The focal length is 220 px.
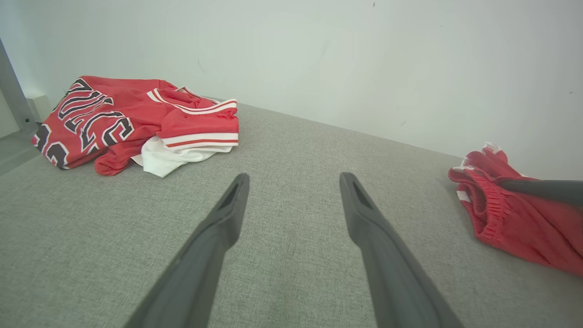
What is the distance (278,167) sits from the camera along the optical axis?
0.28 metres

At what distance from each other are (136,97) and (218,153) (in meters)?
0.15

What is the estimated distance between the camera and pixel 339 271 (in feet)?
0.63

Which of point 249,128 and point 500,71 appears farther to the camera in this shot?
point 500,71

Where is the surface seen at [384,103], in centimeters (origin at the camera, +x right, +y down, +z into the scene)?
(25.3, -19.2, 59.4)

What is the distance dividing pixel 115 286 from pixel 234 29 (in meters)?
0.59

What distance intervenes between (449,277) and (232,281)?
203 mm

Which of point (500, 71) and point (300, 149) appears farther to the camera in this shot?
point (500, 71)

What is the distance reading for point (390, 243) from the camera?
69 millimetres

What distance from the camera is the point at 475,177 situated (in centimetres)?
27.0

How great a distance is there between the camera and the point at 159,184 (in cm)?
23.2

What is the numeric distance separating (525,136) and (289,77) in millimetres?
689

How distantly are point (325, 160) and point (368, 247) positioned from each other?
248mm

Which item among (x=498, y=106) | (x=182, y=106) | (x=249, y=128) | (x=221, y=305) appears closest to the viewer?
(x=221, y=305)

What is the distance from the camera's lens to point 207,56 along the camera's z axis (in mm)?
579

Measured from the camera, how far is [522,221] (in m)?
0.22

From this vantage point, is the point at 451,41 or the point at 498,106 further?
the point at 498,106

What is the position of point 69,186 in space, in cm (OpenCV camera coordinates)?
(-22.7, 1.4, 21.4)

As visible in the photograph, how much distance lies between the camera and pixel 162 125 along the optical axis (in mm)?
254

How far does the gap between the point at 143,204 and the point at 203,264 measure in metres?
0.19

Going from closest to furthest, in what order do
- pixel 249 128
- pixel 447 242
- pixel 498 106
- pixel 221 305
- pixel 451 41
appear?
1. pixel 221 305
2. pixel 447 242
3. pixel 249 128
4. pixel 451 41
5. pixel 498 106

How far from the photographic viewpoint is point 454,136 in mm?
617

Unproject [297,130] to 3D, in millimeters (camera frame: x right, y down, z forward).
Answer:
(10, -78, 395)
